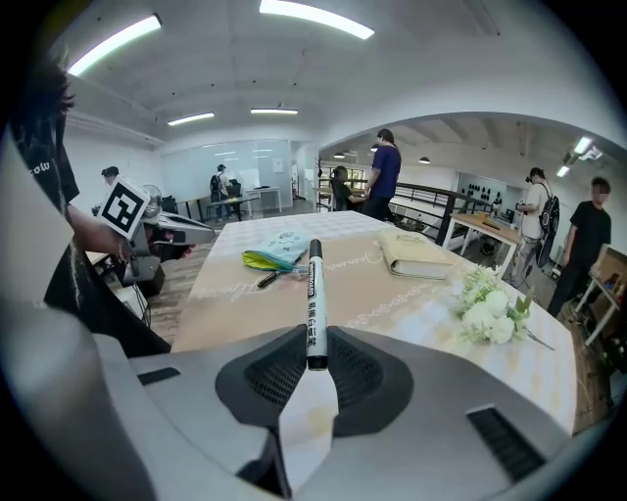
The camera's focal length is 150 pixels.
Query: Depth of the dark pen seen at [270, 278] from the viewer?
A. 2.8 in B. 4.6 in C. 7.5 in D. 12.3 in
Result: D
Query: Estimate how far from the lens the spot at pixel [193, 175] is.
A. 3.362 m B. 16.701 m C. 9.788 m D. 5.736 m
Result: A
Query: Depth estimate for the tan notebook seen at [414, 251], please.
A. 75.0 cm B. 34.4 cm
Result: B
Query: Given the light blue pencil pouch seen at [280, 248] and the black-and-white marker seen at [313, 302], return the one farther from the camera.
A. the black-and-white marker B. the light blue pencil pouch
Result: B
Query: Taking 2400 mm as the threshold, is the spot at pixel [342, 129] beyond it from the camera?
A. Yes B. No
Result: A
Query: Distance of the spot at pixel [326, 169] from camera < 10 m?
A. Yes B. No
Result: A
